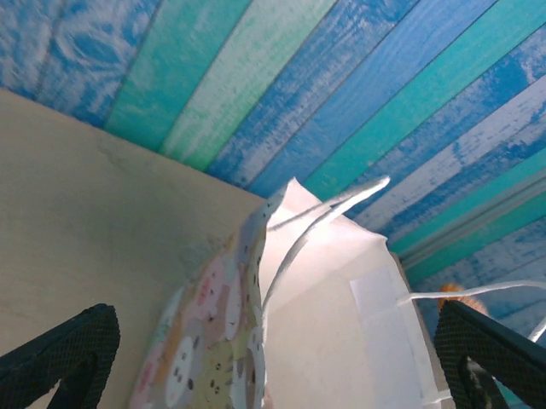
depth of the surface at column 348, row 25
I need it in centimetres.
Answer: 47.7 cm
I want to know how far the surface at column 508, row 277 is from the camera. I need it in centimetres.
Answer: 75.7 cm
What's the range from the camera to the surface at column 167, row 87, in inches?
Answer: 20.1 in
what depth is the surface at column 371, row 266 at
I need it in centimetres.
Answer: 31.3 cm
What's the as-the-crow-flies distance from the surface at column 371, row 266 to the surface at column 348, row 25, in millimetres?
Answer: 358 mm
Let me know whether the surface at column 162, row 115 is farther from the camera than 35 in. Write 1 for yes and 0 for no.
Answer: 0
